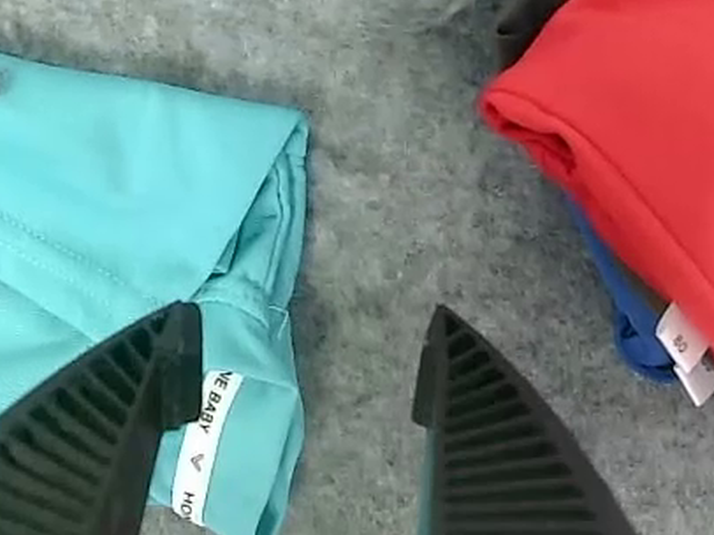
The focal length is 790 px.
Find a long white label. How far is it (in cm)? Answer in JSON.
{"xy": [218, 386], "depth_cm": 22.0}
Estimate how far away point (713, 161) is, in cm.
17.0
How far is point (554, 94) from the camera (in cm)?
17.1
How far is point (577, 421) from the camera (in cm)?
25.1
